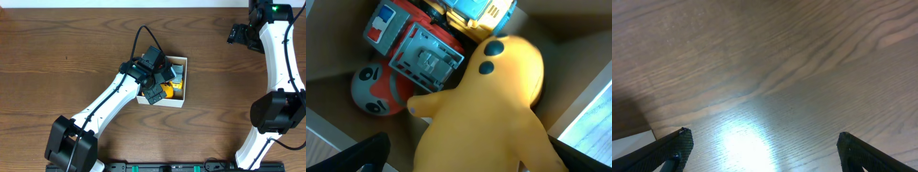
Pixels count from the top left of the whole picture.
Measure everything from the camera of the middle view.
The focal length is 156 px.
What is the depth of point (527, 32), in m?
0.179
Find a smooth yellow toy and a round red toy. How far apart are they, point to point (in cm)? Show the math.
Smooth yellow toy: at (498, 110), depth ~ 8.8 cm
Round red toy: at (377, 91), depth ~ 14.1 cm
Difference across the image ~ 9.7 cm
Depth difference = 14.1 - 8.8 = 5.3 cm
Straight-line distance = sqrt(difference across the image**2 + depth difference**2) = sqrt(9.7**2 + 5.3**2) = 11.1 cm
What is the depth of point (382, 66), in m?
0.144
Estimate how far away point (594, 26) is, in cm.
12.7
